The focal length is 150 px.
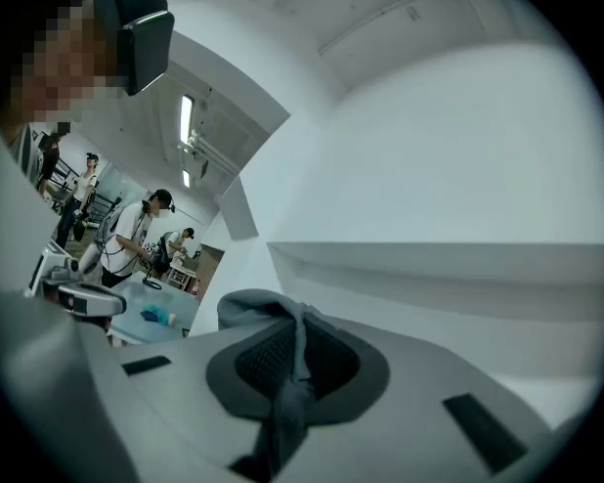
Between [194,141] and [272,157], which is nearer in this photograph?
[272,157]

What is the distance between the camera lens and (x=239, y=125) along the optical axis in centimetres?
164.0

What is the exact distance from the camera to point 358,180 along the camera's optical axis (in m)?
0.275

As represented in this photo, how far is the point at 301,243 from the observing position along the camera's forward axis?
318 millimetres

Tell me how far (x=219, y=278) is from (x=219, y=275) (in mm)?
31

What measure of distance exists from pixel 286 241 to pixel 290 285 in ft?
0.654

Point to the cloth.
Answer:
(281,406)

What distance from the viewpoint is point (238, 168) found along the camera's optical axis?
220.7cm

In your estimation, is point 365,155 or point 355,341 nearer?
point 355,341

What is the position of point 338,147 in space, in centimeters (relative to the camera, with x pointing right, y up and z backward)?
(11.9, 30.8, -42.7)

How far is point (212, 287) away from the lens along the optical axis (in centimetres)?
55.1

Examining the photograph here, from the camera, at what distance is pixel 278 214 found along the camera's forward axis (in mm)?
462

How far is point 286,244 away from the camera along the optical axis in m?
0.373

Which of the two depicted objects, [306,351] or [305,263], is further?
[305,263]

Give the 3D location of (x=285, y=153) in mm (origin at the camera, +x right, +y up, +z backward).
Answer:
(-59, 322, -489)

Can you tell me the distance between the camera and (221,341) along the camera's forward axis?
2.51 inches

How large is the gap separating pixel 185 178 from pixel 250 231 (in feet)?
14.490

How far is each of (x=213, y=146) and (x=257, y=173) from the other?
2.600 m
